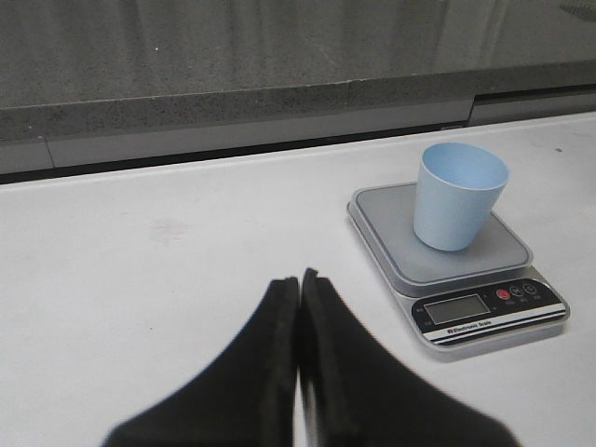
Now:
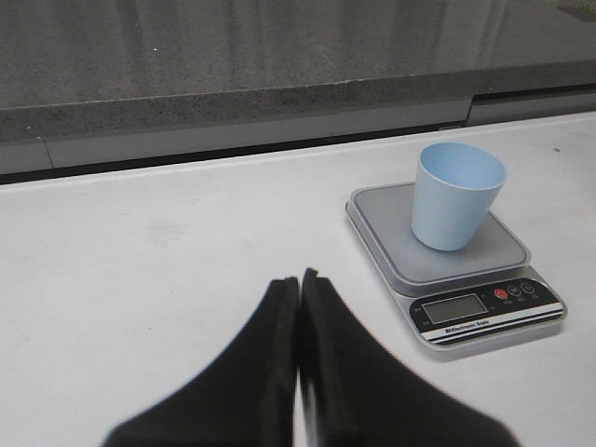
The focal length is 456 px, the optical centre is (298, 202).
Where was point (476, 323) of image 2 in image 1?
[478, 324]
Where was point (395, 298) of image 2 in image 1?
[397, 298]
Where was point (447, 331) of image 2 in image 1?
[449, 332]
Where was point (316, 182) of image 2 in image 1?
[317, 181]
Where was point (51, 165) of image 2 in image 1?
[52, 164]
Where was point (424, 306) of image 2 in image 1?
[426, 307]
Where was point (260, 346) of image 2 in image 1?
on the gripper
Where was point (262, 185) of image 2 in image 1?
[263, 185]
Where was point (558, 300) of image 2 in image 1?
[560, 300]
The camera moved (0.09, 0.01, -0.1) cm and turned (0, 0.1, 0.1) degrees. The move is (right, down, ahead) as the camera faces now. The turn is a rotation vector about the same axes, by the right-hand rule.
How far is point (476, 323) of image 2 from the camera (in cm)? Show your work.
Same point in image 1: (478, 324)
Lens distortion: small
Without the rotation = (478, 324) rotated by (0, -0.1, -0.1) degrees = (477, 324)
Parallax in x = 477 - 476 = 1 px, too small to triangulate
Depth ≈ 39.0 cm
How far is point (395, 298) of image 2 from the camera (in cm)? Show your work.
Same point in image 1: (397, 298)
Lens distortion: small
Without the rotation = (397, 298) rotated by (0, -0.1, -0.1) degrees = (396, 298)
Parallax in x = 396 - 395 = 1 px, too small to triangulate
Depth ≈ 41.3 cm
